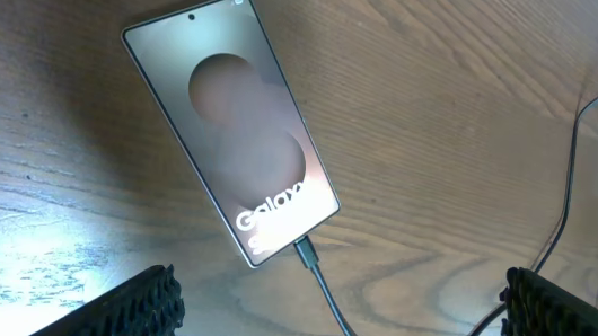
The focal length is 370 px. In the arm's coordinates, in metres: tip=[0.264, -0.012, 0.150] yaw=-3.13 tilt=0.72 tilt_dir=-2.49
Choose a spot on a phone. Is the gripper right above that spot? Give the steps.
Phone: pixel (200, 49)
Where the gripper would land: (198, 199)
Offset right in the picture ≈ -0.001 m
Offset up in the picture ≈ 0.091 m
Picture right, in the arm's axes = (cos(yaw), sin(yaw)) = (cos(-3.13), sin(-3.13)) = (-1.000, -0.012)
Picture up, in the arm's axes = (-sin(yaw), cos(yaw)) = (0.012, -1.000)
Move = offset right × picture right + offset up × picture up = -0.001 × (-1.000, -0.012) + 0.091 × (0.012, -1.000) = (0.002, -0.091) m
Goal = tip + move = (0.264, -0.012) + (0.002, -0.091) = (0.266, -0.103) m
Distance to move = √(0.002² + (-0.091)²) = 0.091 m
Lined up (within 0.02 m)? 0.091 ≥ 0.02, so no
